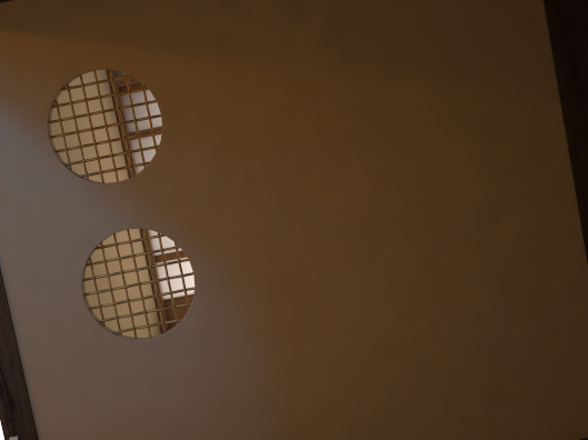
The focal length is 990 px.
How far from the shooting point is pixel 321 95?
3613 mm

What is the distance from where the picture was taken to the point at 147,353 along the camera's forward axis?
144 inches

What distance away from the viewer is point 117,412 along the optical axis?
12.1ft

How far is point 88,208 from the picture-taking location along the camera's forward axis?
3.63 meters

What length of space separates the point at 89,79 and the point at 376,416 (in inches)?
157

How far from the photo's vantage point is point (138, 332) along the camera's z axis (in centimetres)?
681

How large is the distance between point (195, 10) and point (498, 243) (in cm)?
140

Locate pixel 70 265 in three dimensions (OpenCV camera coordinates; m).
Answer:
(-0.83, 0.17, 3.64)

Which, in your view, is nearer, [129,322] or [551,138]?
[551,138]

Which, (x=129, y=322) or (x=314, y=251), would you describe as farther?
(x=129, y=322)

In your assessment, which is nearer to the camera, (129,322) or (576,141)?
(576,141)

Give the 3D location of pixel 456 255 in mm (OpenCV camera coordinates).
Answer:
(600, 130, 3666)

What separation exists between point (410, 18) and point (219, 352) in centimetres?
142

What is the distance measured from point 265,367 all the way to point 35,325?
2.87 feet

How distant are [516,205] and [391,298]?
572 mm

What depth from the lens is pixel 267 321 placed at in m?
3.67

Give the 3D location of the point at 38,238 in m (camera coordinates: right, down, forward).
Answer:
(-0.95, 0.07, 3.63)

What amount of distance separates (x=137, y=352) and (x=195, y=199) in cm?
62

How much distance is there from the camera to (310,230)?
3.65 metres

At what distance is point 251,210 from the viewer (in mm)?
3639

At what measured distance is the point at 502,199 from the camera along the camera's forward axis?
12.0 ft
